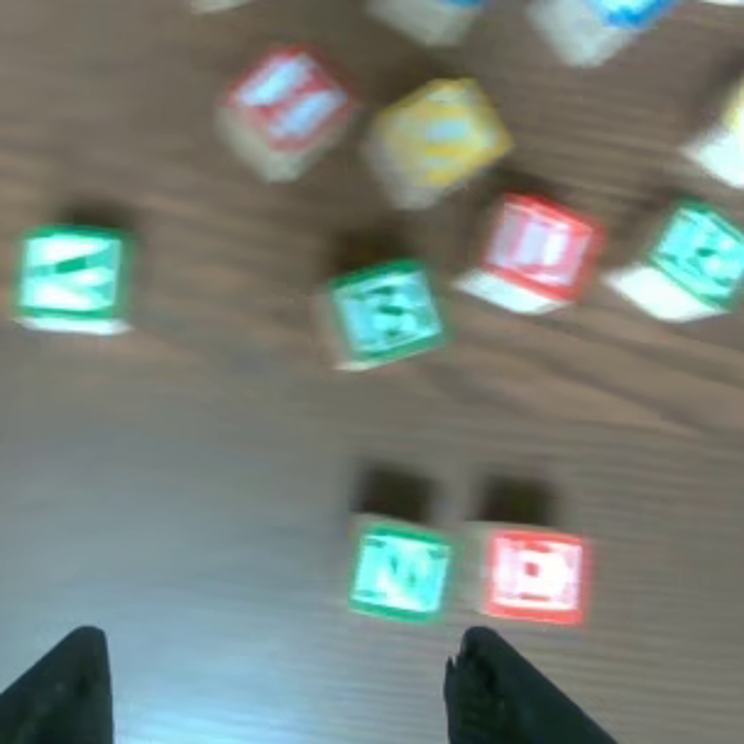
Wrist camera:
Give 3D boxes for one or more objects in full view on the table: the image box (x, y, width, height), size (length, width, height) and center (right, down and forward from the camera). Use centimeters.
- green letter cube: [17, 225, 115, 110]; [3.3, 3.3, 3.0]; [-10.0, -3.0, 26.4] cm
- red letter cube: [482, 526, 108, 98]; [5.1, 3.1, 3.0]; [5.9, 7.1, 28.9] cm
- red letter cube: [218, 46, 139, 135]; [3.8, 3.5, 3.0]; [-3.1, -8.7, 28.2] cm

